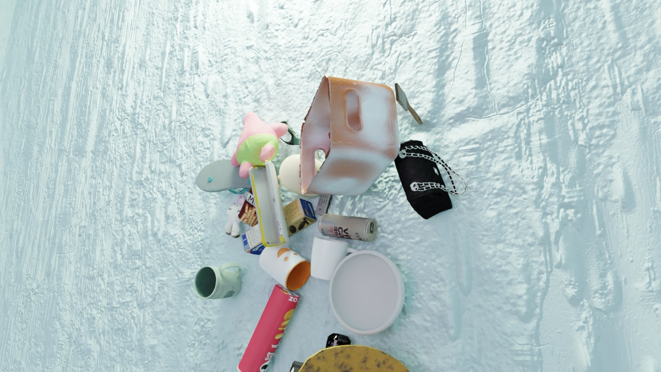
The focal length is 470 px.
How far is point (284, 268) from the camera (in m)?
1.113
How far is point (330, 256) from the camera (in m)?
1.052
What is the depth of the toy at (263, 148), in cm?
129.2
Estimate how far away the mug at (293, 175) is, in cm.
118.1
